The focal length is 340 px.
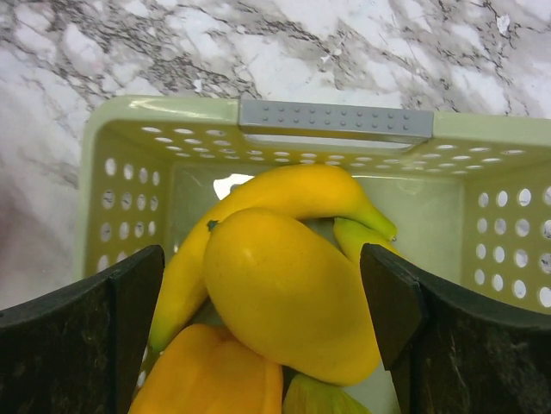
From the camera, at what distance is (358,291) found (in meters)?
0.16

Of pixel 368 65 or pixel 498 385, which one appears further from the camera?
pixel 368 65

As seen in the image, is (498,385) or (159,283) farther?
(159,283)

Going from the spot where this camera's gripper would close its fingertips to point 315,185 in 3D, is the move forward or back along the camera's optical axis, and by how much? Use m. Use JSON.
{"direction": "forward", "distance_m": 0.035}

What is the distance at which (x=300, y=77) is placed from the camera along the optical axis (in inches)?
8.75

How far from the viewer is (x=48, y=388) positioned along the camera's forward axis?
2.81 inches

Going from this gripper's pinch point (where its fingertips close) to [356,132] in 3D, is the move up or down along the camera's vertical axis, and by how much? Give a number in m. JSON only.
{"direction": "up", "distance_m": 0.049}

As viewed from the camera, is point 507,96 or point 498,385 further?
point 507,96

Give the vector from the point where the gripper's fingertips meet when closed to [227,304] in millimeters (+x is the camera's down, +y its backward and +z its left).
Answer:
(24, -1, 15)

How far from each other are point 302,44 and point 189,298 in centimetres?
17.5

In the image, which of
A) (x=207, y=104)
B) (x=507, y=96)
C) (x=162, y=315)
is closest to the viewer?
(x=207, y=104)

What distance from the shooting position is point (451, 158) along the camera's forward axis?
0.17 meters

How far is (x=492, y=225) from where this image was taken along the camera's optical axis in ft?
0.61

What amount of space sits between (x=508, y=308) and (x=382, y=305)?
48 mm

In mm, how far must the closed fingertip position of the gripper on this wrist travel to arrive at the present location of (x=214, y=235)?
22

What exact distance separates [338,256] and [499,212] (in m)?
0.10

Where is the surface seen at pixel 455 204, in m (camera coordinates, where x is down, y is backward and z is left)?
(-0.002, -0.217, -0.115)

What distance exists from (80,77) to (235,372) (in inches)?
8.34

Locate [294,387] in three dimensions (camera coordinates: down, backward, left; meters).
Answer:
(0.090, -0.169, -0.009)

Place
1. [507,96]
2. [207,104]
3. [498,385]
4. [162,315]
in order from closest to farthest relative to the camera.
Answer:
1. [498,385]
2. [207,104]
3. [162,315]
4. [507,96]

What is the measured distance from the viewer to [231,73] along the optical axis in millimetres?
224

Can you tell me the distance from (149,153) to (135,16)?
110mm

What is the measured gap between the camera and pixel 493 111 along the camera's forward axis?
21.8 centimetres

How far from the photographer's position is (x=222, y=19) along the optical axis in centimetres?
22.5

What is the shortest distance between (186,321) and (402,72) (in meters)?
0.21

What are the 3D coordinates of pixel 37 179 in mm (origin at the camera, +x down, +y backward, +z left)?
(-19, -226, 162)

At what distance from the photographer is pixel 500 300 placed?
0.581 ft
